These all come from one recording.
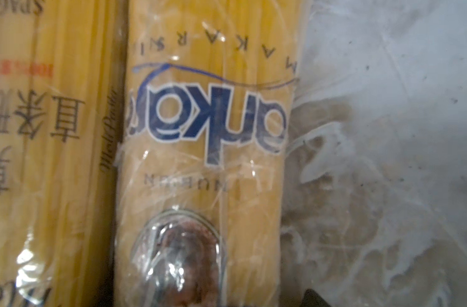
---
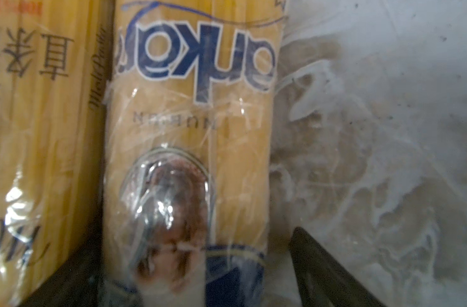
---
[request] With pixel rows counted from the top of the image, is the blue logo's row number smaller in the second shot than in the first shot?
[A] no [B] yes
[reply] [B] yes
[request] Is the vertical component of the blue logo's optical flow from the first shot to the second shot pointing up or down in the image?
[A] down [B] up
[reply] [B] up
